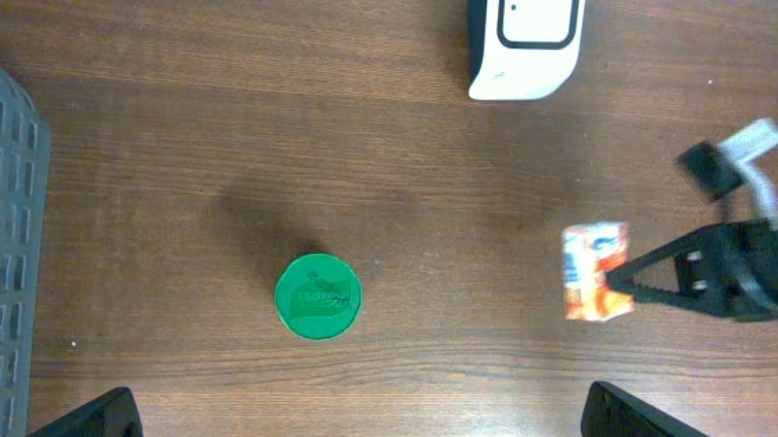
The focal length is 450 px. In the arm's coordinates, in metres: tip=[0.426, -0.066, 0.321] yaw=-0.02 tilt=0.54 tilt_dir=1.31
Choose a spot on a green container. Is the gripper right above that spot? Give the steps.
Green container: at (318, 293)
Going straight down, the gripper lands at: (317, 316)
Offset right in the image ~ 0.000 m
Offset up in the image ~ 0.017 m
Image right, in the arm's axes = (cos(yaw), sin(yaw)) = (cos(-0.02), sin(-0.02)) = (1.000, -0.020)
Image up, in the arm's axes = (-sin(yaw), cos(yaw)) = (0.020, 1.000)
Move = offset right * image right + offset up * image up = 0.000 * (1.000, -0.020) + 0.017 * (0.020, 1.000) = (0.000, 0.017) m
New position = tip + move = (0.426, -0.066) + (0.000, 0.017) = (0.426, -0.049) m
Distance to move = sqrt(0.000**2 + 0.017**2) = 0.017 m
Lined up (within 0.02 m)? 0.017 < 0.02, so yes
